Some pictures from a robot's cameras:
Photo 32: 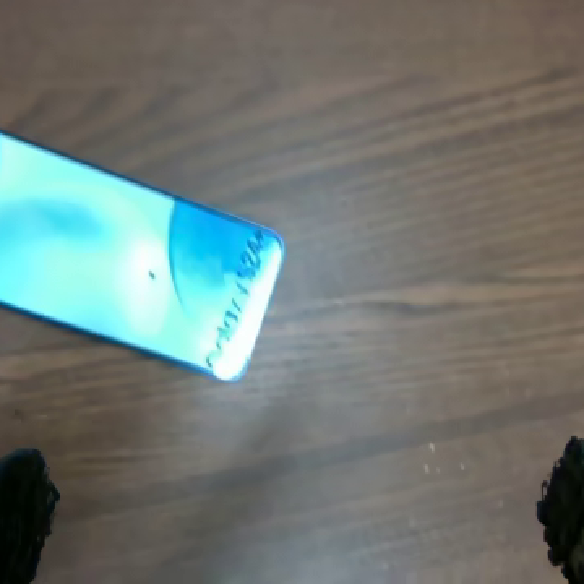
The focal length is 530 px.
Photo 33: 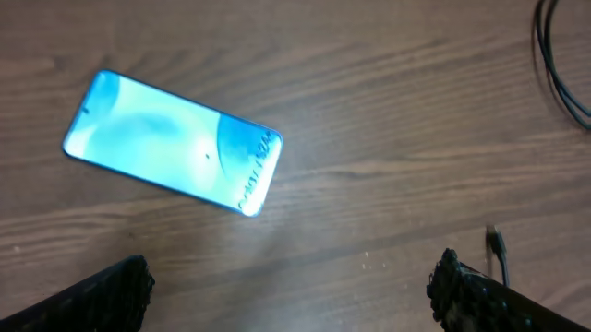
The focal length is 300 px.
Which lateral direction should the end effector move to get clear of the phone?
right
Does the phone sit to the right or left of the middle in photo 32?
left
